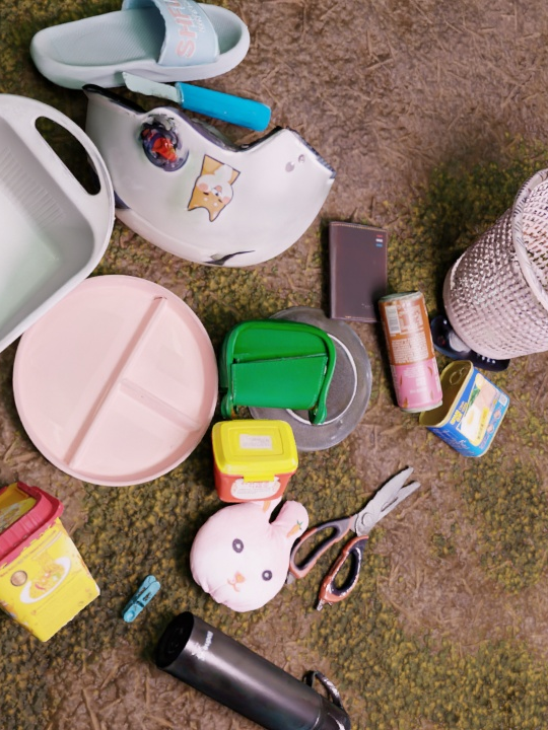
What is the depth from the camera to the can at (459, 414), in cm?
121.3
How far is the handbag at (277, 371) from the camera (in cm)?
106.8
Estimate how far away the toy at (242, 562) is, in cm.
106.9
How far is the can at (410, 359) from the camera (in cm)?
117.0
